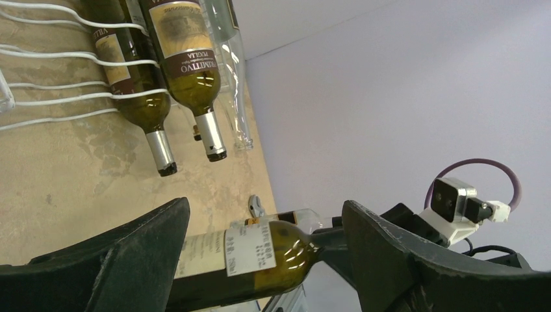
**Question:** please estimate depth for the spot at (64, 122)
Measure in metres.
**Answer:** Roughly 0.349 metres from the viewpoint.

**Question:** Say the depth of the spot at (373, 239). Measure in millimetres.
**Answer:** The depth is 101 millimetres.

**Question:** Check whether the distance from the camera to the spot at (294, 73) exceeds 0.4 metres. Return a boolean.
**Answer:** true

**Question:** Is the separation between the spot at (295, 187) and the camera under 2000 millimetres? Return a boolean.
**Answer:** true

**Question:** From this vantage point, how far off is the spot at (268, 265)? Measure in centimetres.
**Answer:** It's roughly 27.1 centimetres from the lens.

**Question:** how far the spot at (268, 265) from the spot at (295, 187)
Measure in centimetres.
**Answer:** I get 66.3 centimetres.

